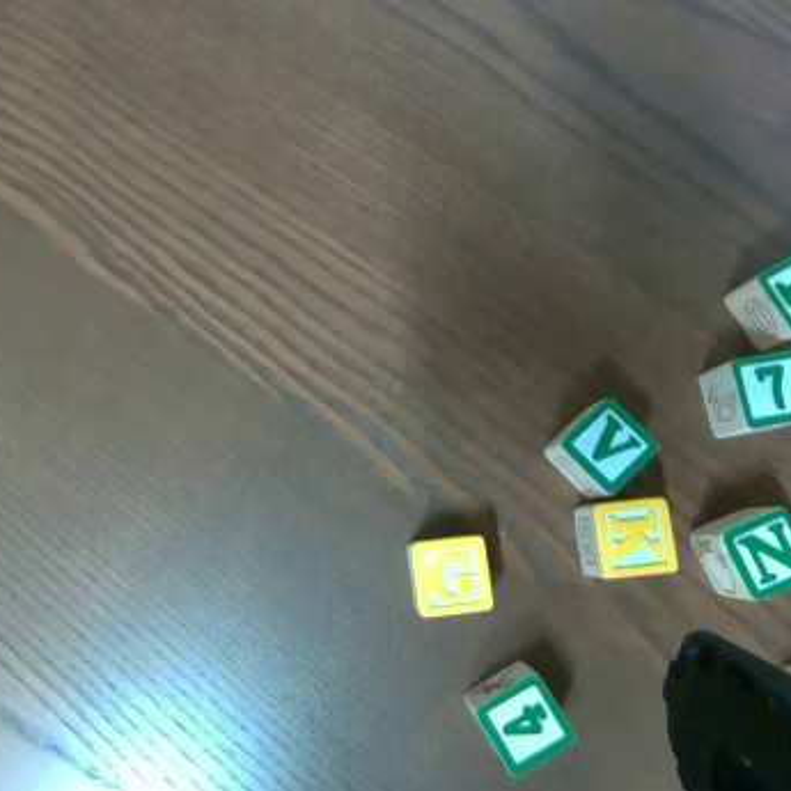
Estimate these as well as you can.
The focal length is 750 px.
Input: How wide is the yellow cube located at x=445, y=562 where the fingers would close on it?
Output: Maybe 3.0 centimeters.
